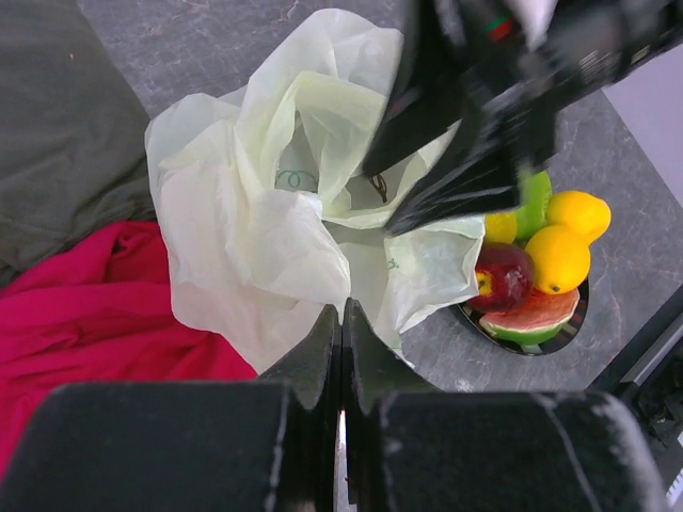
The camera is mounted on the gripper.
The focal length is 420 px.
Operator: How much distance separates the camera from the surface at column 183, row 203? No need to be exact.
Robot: 223 mm
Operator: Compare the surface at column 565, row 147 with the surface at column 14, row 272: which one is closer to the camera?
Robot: the surface at column 14, row 272
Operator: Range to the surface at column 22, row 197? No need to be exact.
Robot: 301 mm
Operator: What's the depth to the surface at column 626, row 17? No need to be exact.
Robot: 173 mm
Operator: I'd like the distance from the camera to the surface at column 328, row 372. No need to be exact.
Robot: 86 mm
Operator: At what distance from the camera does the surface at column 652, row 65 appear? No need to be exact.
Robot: 680 mm
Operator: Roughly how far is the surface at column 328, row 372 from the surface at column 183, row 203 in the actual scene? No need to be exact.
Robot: 169 mm
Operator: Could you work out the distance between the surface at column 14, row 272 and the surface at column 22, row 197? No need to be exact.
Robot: 55 mm
